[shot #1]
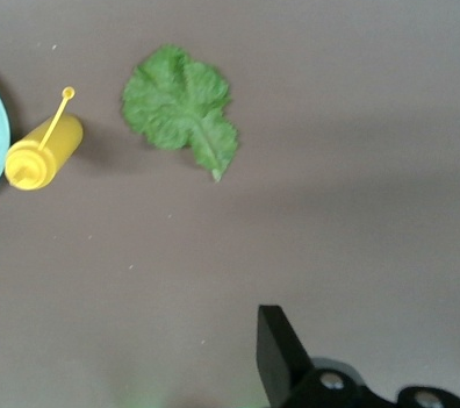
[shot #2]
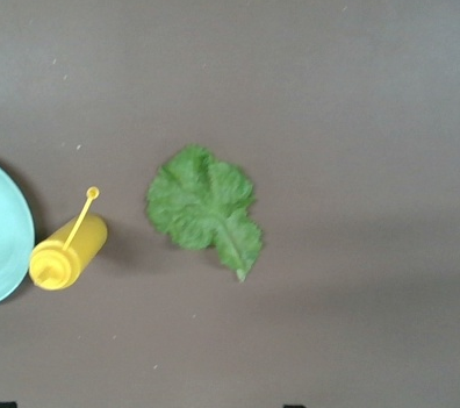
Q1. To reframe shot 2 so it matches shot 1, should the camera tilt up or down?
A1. down

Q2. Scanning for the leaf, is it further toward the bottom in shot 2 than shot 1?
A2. yes

